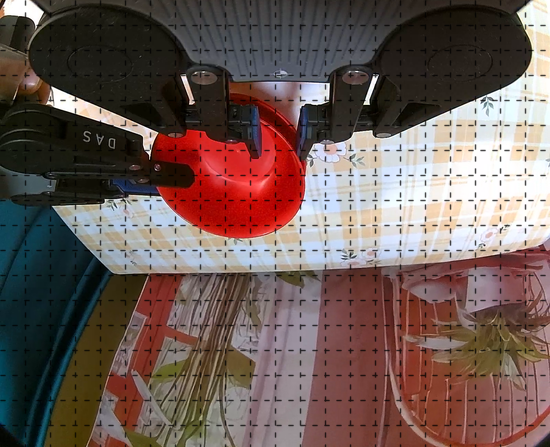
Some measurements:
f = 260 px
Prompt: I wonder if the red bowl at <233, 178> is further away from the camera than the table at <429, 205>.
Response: No.

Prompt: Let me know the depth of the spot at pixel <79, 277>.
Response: Looks like 518 millimetres.

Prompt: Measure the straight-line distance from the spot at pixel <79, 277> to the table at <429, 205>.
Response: roughly 781 millimetres

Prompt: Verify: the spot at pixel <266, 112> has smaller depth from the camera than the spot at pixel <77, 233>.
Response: Yes.

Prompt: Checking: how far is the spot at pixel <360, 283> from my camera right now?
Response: Close to 451 millimetres.

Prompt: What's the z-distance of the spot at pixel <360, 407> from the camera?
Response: Approximately 280 millimetres.

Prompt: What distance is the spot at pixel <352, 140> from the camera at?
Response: I'd estimate 237 millimetres.

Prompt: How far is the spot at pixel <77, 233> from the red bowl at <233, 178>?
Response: Approximately 476 millimetres.

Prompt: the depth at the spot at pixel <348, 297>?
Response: It's roughly 435 millimetres from the lens.

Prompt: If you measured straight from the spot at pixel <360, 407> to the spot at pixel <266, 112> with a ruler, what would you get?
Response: Just about 385 millimetres.

